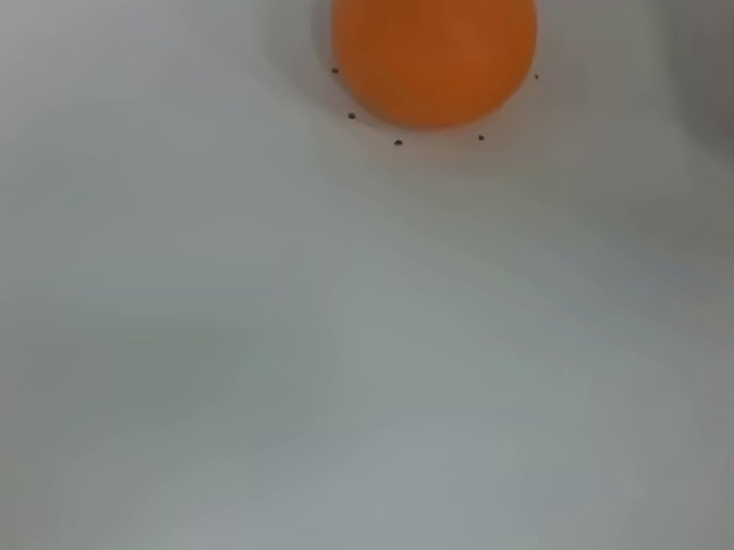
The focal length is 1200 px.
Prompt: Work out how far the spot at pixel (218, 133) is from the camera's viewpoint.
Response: Approximately 49.2 centimeters.

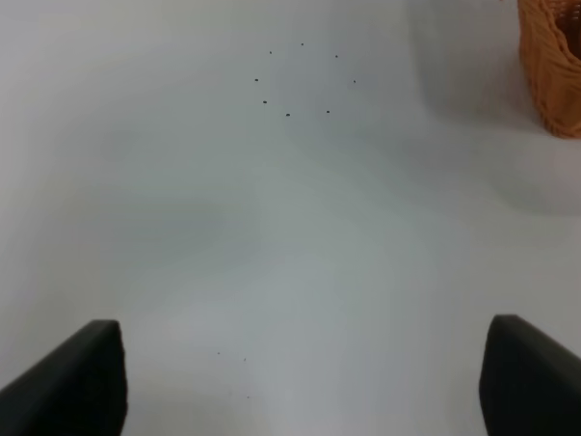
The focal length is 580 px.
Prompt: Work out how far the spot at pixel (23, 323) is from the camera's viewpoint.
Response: Approximately 38.3 centimeters.

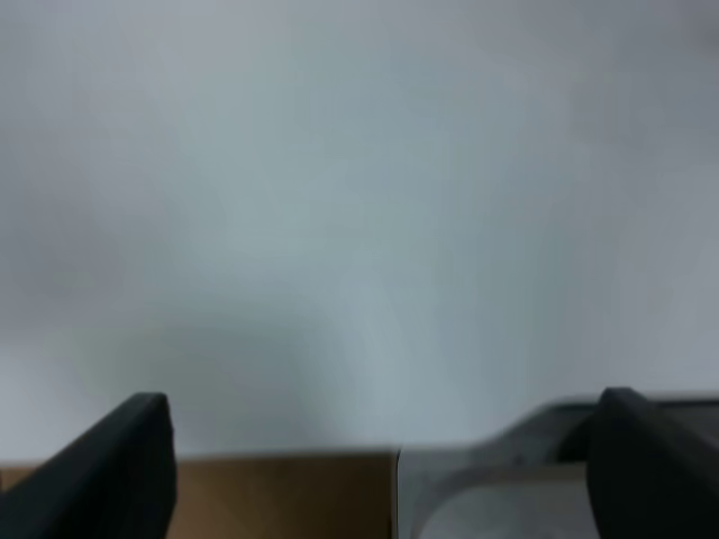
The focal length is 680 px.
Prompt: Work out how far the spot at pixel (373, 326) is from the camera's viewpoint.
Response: Approximately 36.4 centimeters.

